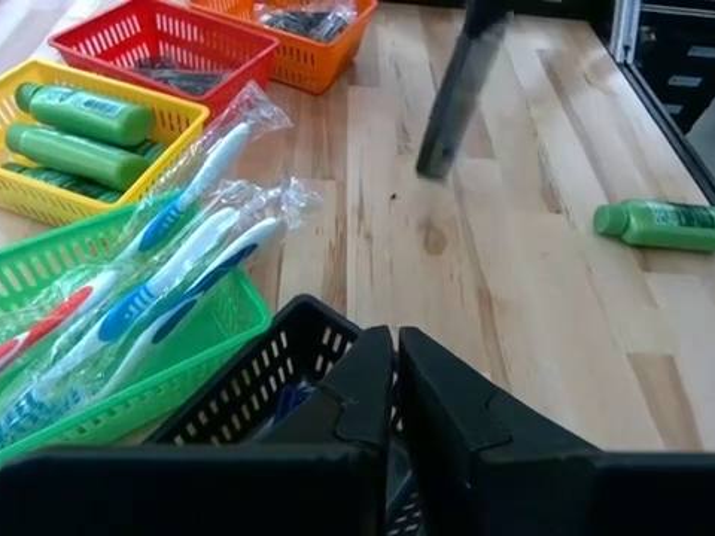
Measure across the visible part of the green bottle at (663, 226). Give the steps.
Real size ~ 3.4 cm
Edge pixels: (662, 246), (666, 203)
Size in pixels = sqrt((666 - 662)**2 + (246 - 203)**2) = 43 px
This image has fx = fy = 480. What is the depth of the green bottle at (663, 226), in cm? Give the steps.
Depth = focal length * real size / size in pixels = 480 * 3.4 / 43 = 38.0 cm
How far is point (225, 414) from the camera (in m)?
0.232
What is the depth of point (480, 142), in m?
0.452
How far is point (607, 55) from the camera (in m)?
0.589
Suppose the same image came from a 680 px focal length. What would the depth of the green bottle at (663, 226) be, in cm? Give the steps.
Depth = focal length * real size / size in pixels = 680 * 3.4 / 43 = 53.8 cm
